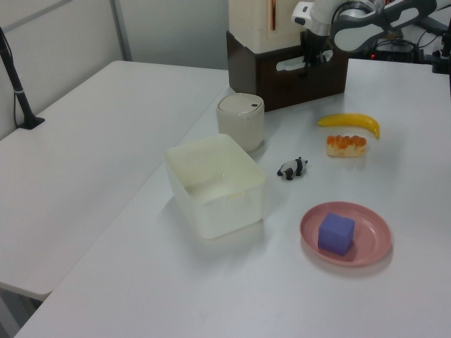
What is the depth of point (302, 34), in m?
1.34
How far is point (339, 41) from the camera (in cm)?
108.5
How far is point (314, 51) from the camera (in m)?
1.30
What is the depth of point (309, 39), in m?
1.26
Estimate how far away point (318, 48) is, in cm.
128.1
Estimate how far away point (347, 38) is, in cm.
106.8
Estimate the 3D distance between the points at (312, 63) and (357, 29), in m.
0.30
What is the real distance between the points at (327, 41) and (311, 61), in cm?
9.4
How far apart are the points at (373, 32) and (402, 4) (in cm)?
9.2
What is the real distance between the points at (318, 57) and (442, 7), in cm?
40.1
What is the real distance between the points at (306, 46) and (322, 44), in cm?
7.6
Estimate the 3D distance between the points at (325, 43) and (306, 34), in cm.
6.2
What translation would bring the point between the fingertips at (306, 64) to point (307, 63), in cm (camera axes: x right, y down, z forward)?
-0.3, 0.3, -2.9
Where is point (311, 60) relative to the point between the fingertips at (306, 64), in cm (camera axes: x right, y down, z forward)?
0.4, -0.1, -5.1
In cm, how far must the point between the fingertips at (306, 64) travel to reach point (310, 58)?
6.2
